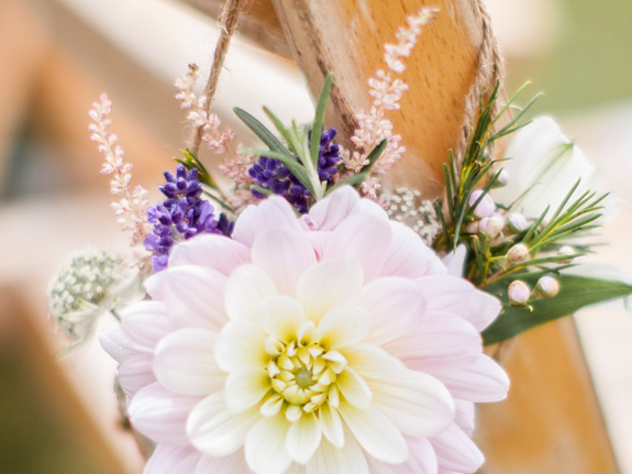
To fit around the purple lavender sprig at (x=180, y=215), the fingers should spread 2.0 centimeters.
The distance from the twine string hanger at (x=234, y=14) to the pale pink dahlia at (x=309, y=371) is 8.8 centimeters.
